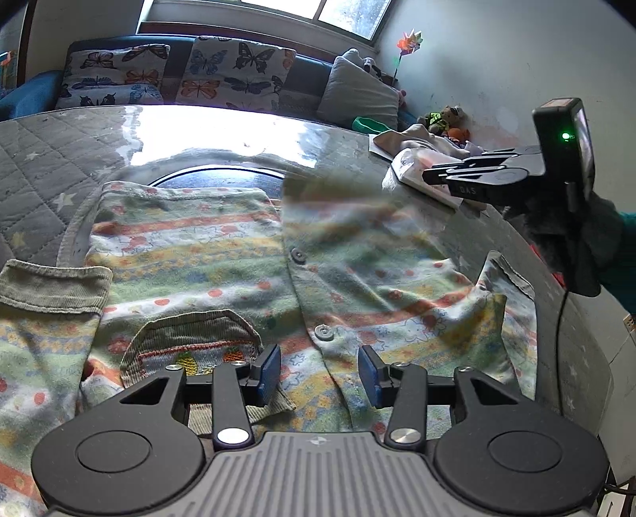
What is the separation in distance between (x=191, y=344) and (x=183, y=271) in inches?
2.44

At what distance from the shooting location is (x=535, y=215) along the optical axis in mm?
201

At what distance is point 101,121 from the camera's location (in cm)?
29.9

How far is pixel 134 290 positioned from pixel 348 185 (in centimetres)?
29.5

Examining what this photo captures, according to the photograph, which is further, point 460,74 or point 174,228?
point 460,74

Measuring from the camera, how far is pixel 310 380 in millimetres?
167

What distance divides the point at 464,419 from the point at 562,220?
216 mm

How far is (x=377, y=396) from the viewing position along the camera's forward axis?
10.3cm

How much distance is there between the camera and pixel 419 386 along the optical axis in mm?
85

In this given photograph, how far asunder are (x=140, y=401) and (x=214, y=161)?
30.5cm

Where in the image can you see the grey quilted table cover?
(44, 167)

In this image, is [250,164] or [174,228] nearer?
[174,228]

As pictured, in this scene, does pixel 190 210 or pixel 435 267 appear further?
pixel 435 267

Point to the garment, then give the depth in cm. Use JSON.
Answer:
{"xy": [222, 254], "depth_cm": 21.9}

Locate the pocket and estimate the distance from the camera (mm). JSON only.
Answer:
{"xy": [195, 341], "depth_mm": 158}

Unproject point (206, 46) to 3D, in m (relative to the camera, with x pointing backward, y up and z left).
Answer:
(-1.189, 1.307, 0.640)

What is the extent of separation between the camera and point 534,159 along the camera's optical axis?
0.200 m

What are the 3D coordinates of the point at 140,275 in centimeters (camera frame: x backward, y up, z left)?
(-17.7, 0.2, 12.3)

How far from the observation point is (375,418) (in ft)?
0.517

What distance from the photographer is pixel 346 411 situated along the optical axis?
15.5cm
